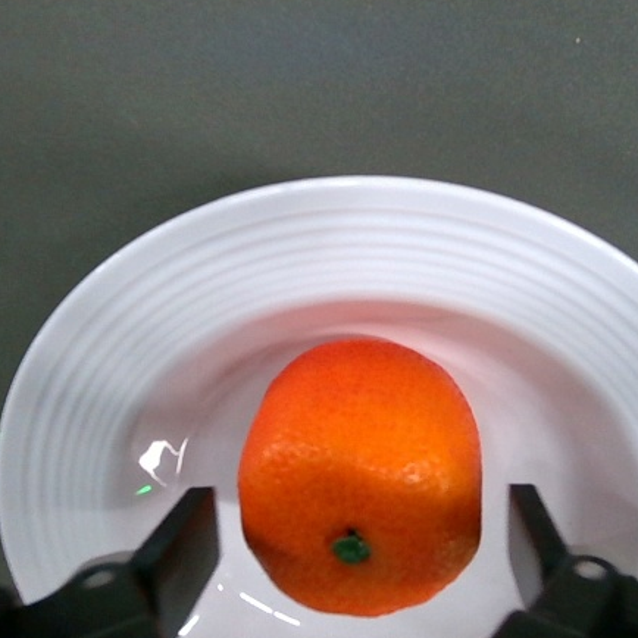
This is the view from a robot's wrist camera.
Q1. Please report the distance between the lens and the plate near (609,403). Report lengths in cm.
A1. 15.3 cm

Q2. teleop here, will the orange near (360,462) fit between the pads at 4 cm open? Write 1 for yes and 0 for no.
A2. 0

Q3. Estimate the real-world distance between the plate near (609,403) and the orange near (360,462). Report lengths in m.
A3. 0.071 m

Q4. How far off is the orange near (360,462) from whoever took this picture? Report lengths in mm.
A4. 128 mm

